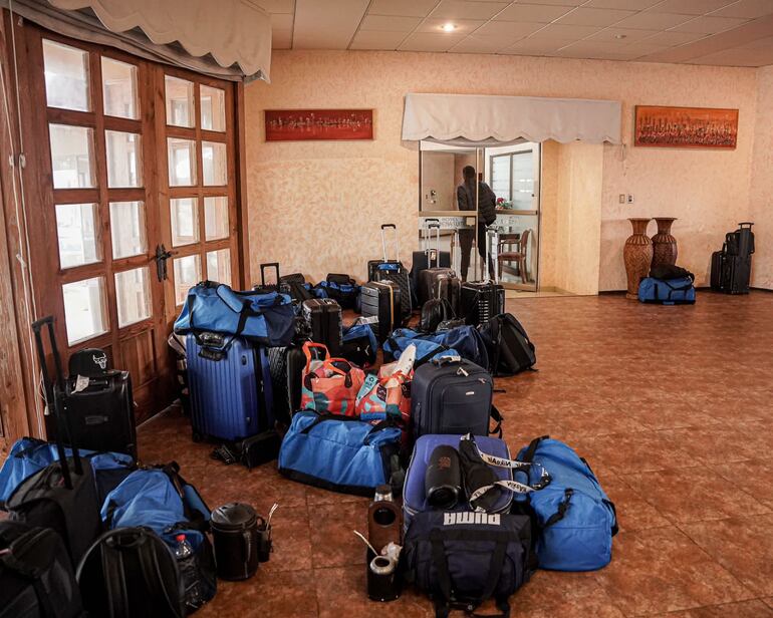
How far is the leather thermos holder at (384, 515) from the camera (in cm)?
248.2
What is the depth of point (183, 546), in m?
2.21
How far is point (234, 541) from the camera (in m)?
2.38
